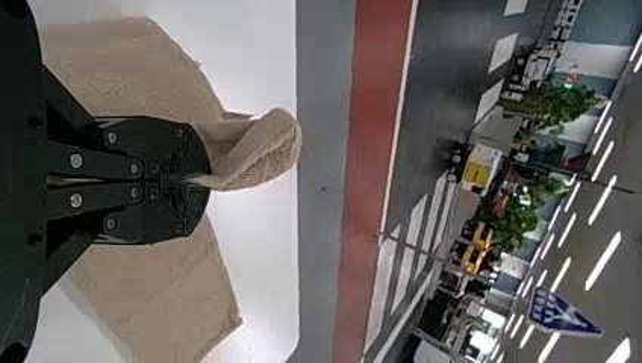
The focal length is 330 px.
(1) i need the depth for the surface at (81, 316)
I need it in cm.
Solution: 38.4
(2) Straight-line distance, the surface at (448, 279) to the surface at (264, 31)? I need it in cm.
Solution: 865.0
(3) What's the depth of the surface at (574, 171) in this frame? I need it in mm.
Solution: 5248
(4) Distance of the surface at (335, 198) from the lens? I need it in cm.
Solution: 269.4
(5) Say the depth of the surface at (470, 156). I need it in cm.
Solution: 517.4
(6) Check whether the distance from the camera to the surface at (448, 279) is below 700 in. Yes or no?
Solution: Yes.
